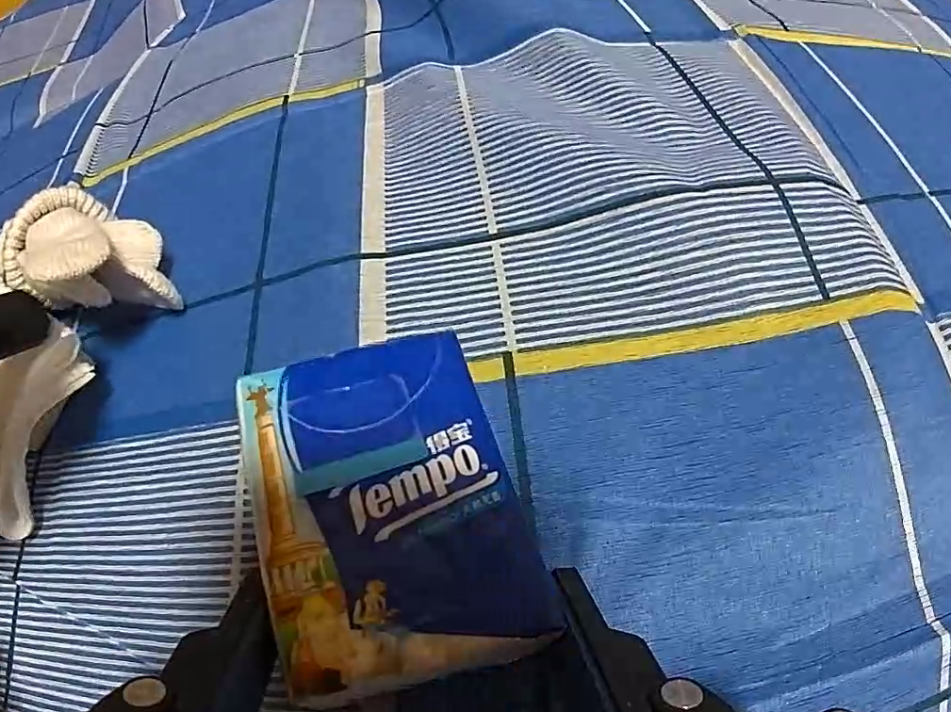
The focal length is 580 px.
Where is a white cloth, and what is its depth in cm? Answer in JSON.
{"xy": [3, 407], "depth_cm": 14.9}
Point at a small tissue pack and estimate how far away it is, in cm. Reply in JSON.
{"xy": [401, 564], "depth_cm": 10.0}
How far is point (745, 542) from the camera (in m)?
0.12
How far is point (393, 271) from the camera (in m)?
0.17
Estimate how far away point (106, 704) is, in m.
0.07
